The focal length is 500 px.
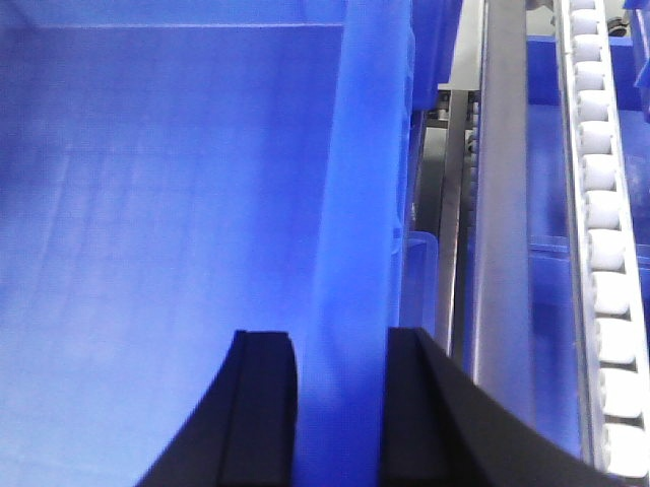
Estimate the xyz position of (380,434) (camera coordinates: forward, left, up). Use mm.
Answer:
(85, -9, -35)

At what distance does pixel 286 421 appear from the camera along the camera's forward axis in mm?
83

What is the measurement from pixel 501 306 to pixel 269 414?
256 mm

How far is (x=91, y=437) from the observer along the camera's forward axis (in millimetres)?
253

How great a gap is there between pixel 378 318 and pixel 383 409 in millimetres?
24

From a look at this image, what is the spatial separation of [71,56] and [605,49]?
436mm

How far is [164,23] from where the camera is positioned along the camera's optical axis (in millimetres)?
326

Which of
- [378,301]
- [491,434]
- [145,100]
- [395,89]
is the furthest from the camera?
[145,100]

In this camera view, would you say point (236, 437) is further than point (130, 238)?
No

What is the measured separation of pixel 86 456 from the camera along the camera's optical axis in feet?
0.821

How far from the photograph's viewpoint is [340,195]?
14.1 centimetres

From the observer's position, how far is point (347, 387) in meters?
0.095

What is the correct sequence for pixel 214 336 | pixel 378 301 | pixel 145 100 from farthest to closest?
pixel 145 100
pixel 214 336
pixel 378 301

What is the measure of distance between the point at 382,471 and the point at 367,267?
0.054m

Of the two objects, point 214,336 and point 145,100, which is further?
point 145,100

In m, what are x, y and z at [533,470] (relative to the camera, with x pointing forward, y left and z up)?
(0.064, -0.027, -0.031)

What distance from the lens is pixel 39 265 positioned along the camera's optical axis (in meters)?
0.291

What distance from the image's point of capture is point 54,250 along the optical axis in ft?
0.959

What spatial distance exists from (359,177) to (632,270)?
30.3 centimetres

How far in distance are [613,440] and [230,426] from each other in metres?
0.316

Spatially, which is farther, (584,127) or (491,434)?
(584,127)

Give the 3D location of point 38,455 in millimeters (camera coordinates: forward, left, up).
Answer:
(254, 144, -115)

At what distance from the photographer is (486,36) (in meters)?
0.408
